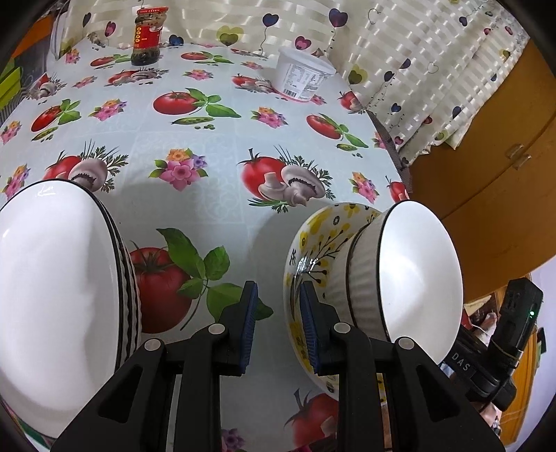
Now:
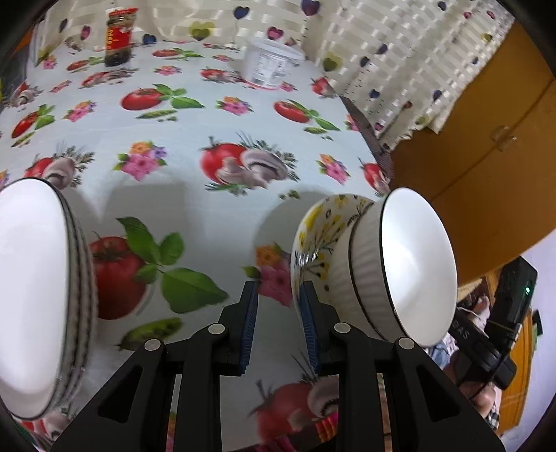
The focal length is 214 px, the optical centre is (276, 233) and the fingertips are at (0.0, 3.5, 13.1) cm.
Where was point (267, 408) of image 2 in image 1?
[302, 416]
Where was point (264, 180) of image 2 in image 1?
[304, 197]
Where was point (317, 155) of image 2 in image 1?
[350, 173]
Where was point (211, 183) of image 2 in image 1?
[254, 198]
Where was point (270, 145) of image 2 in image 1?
[307, 161]
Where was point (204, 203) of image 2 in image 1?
[248, 218]
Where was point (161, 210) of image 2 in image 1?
[202, 222]
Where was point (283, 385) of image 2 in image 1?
[317, 394]
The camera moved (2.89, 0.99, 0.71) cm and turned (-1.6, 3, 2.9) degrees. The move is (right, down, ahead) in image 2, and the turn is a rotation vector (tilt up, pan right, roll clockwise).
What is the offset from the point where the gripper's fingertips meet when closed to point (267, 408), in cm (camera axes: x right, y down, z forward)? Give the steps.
Same point in image 1: (302, 416)
Lens distortion: too large to triangulate
Depth ≈ 12.4 cm
Right of the camera ≈ -0.7 cm
Down from the camera ≈ 13.5 cm
Offset = (right, down, depth) - fingertips = (-0.7, 13.5, 12.4) - (0.0, 3.5, 13.1) = (-0.7, 10.0, -0.7) cm
Between the fingers? no
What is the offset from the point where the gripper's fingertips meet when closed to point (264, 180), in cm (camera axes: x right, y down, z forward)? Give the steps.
Same point in image 1: (304, 197)
Lens distortion: small
Without the rotation = (304, 197) rotated by (1.6, -3, -2.9) degrees = (291, 190)
Parallax in x = 291 - 264 = 27 px
Pixels from centre = 291 - 276 = 15 px
Depth = (focal length · move right - pixels from centre · move ahead) / parallax = (214 · 2.89 - 15 · 0.71) / 27 = (618.46 - 10.65) / 27 = 607.81 / 27 = 22.5 cm
Right of the camera = (x - centre x) · depth / focal length = (264 - 276) · 22.5 / 214 = -1.3 cm
Down from the camera = (y - centre y) · depth / focal length = (180 - 233) · 22.5 / 214 = -5.6 cm
Offset = (right, down, depth) - fingertips = (-1.3, -5.6, 22.5) - (0.0, 3.5, 13.1) = (-1.3, -9.1, 9.4) cm
Between the fingers? no
